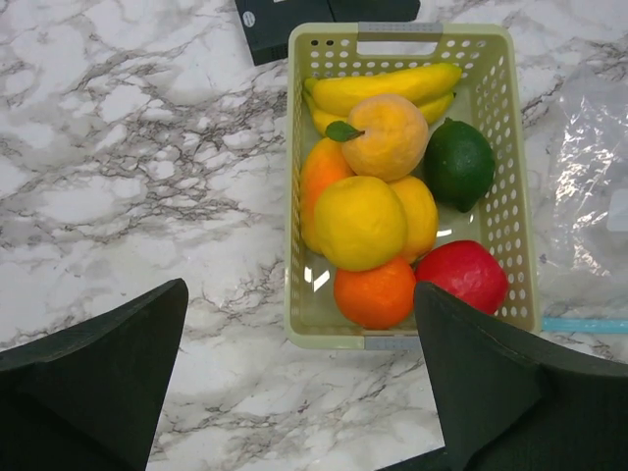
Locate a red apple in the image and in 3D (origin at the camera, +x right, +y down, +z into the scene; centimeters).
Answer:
(463, 275), at (12.3, 2.9, 32.3)

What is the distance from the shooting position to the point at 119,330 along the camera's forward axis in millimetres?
97

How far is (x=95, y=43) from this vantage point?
1.484 feet

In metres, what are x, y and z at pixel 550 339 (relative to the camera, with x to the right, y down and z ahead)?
(0.238, 0.101, 0.388)

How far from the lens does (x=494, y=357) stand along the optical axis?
0.083m

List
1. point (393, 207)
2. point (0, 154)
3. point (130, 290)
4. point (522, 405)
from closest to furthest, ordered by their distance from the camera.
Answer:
point (522, 405) < point (393, 207) < point (130, 290) < point (0, 154)

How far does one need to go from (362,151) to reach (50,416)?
0.960 ft

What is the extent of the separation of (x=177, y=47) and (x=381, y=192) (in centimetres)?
32.6

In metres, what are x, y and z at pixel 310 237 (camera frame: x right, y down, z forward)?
(-0.006, -0.002, 0.364)

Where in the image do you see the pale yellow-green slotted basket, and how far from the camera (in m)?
(520, 226), 0.334 m

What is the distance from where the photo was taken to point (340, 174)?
361mm

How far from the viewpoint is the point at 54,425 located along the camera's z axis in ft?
0.242

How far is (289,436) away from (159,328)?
11.77 inches

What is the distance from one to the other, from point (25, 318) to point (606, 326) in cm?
59.5

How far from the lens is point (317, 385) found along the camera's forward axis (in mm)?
381

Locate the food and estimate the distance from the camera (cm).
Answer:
[378, 196], 29.5 cm

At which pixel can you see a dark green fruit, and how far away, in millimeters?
[458,165], 355 millimeters

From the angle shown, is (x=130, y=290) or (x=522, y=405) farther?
(x=130, y=290)

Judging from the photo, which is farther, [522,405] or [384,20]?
[384,20]

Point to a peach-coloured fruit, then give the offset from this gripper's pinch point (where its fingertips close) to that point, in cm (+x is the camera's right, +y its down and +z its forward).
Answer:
[391,137], offset (6.8, -10.3, 16.8)

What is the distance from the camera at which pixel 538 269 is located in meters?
0.401

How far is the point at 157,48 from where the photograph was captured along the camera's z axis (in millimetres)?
451
